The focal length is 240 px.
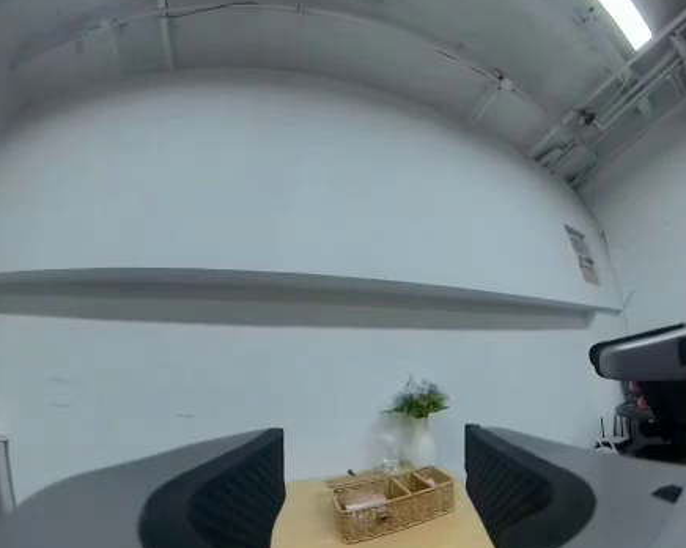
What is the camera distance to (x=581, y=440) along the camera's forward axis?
2.896ft

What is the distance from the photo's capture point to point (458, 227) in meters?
1.127

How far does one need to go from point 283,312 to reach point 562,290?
5.426 feet

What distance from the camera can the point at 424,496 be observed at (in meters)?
0.382

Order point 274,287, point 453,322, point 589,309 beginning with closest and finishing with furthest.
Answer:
point 274,287 < point 453,322 < point 589,309

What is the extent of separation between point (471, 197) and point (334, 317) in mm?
1055

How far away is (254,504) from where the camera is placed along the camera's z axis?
0.176 feet

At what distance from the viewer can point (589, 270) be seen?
4.579 feet

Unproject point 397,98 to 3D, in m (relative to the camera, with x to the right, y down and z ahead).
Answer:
(0.370, -1.358, 1.629)

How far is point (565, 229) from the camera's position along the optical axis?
151.0cm

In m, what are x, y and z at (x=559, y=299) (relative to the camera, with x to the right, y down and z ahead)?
(1.322, 0.112, 1.110)

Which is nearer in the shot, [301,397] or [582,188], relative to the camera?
[301,397]

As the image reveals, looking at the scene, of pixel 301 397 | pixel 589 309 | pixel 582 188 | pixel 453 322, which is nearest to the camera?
pixel 301 397

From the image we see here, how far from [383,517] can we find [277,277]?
2.598 ft

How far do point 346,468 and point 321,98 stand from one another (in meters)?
1.969

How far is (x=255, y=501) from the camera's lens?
0.055 m

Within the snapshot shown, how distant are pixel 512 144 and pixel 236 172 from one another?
2.350 metres

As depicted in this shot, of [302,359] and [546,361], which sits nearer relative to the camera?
[302,359]

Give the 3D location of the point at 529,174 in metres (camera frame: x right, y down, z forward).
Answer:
(1.606, -0.963, 1.708)

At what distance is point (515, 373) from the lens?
1.008 metres

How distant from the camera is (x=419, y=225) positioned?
1063mm

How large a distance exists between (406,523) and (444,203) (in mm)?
1320

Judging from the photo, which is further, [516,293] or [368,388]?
[516,293]
